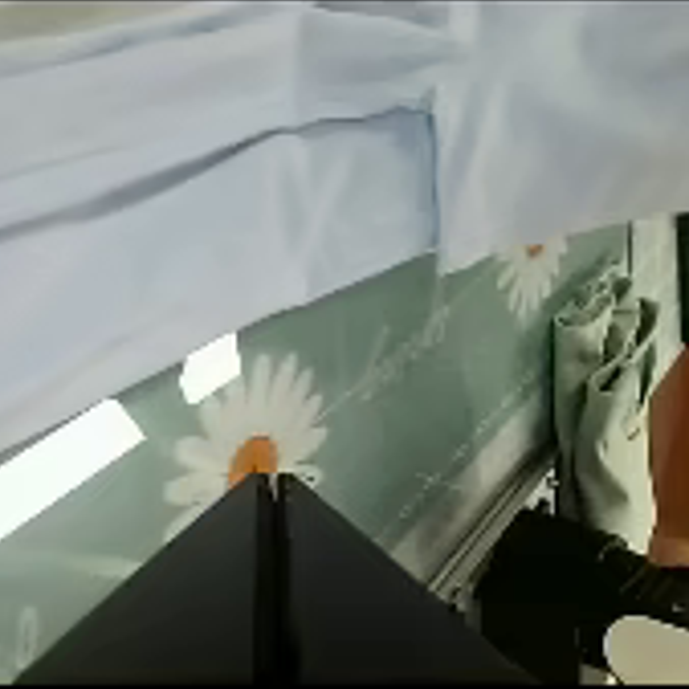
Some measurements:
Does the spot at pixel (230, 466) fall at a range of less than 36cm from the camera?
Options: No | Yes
No
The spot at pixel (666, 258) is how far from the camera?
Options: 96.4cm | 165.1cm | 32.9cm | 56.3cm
96.4cm
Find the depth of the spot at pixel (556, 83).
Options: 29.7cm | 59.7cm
59.7cm
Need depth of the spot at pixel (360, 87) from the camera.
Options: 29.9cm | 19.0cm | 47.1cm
47.1cm
